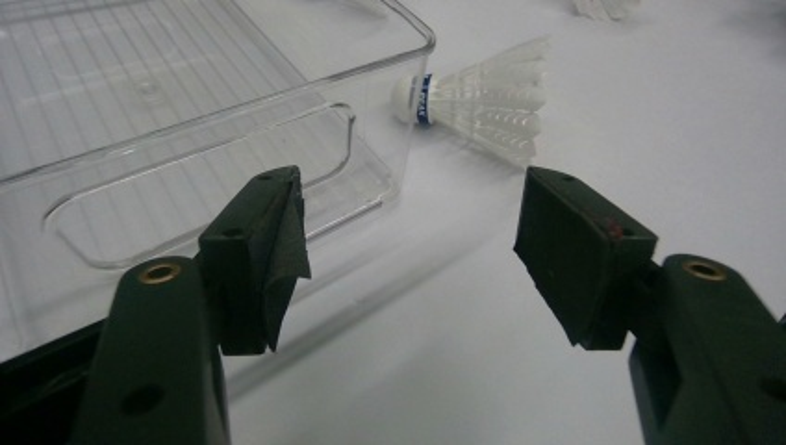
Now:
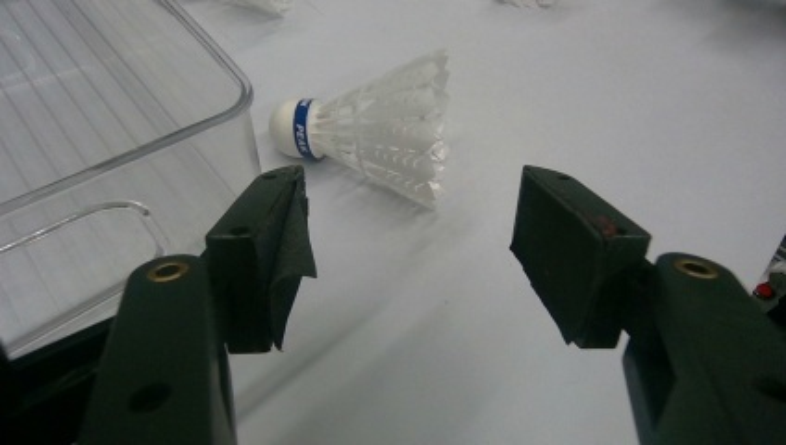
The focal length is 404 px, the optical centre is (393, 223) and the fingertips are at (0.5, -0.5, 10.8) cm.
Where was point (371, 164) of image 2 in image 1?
[480, 127]
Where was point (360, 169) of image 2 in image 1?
[469, 132]
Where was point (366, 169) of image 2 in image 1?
[474, 132]
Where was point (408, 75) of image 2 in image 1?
[518, 53]
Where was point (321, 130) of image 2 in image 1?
[439, 98]
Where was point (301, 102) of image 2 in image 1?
[423, 75]
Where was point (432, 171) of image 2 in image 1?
[539, 128]
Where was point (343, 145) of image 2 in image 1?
[459, 109]
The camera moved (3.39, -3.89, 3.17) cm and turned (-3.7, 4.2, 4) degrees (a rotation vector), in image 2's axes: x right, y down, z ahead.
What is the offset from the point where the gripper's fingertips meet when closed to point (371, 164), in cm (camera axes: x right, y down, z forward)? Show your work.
Same point in image 1: (480, 127)
Lens distortion: small
Without the rotation = (480, 127) rotated by (3.7, -4.2, -4) degrees = (443, 95)
Shift in x = 443 − 371 = 72 px
Pixels from centre = 443 − 393 = 50 px
Depth = (focal length × move right − pixels from centre × move ahead) / shift = (404 × 3.39 − 50 × 3.17) / 72 = (1369.56 − 158.5) / 72 = 1211.06 / 72 = 16.8 cm
Right of the camera = (x − centre x) × depth / focal length = (371 − 393) × 16.8 / 404 = -0.9 cm
Down from the camera = (y − centre y) × depth / focal length = (164 − 223) × 16.8 / 404 = -2.5 cm
Offset = (right, down, depth) − fingertips = (-0.9, -2.5, 16.8) − (0.5, -0.5, 10.8) = (-1.4, -2.0, 6.0) cm
Is that point where the fingertips would close? no
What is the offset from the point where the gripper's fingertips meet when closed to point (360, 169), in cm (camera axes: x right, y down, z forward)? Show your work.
Same point in image 1: (469, 132)
Lens distortion: small
Without the rotation = (469, 132) rotated by (3.7, -4.2, -4) degrees = (432, 101)
Shift in x = 432 − 360 = 72 px
Pixels from centre = 432 − 393 = 39 px
Depth = (focal length × move right − pixels from centre × move ahead) / shift = (404 × 3.39 − 39 × 3.17) / 72 = (1369.56 − 123.63) / 72 = 1245.93 / 72 = 17.3 cm
Right of the camera = (x − centre x) × depth / focal length = (360 − 393) × 17.3 / 404 = -1.4 cm
Down from the camera = (y − centre y) × depth / focal length = (169 − 223) × 17.3 / 404 = -2.3 cm
Offset = (right, down, depth) − fingertips = (-1.4, -2.3, 17.3) − (0.5, -0.5, 10.8) = (-1.9, -1.8, 6.5) cm
Is that point where the fingertips would close? no
